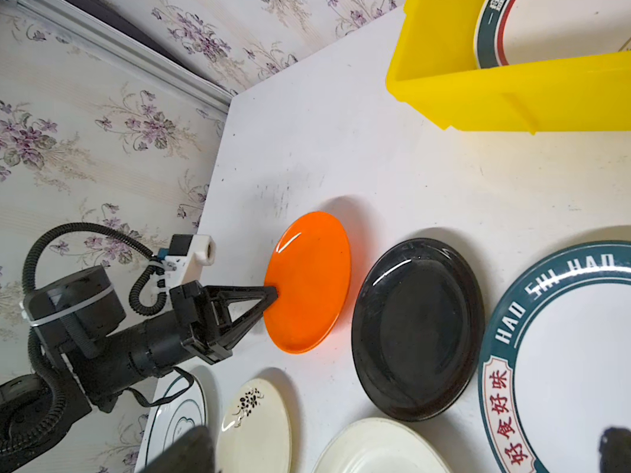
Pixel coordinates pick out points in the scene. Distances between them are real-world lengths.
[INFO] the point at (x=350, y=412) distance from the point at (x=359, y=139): 0.302 m
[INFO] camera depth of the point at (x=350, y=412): 0.408 m
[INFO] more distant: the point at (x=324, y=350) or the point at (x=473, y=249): The point at (x=324, y=350)
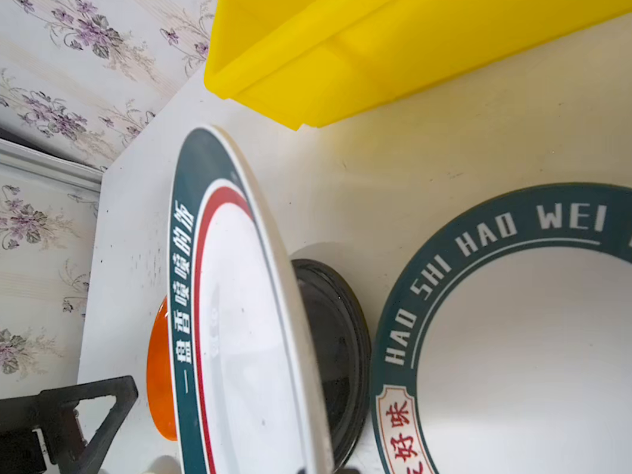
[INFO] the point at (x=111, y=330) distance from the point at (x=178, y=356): 0.471 m
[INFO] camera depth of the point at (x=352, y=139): 0.314 m
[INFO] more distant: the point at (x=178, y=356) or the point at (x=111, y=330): The point at (x=111, y=330)
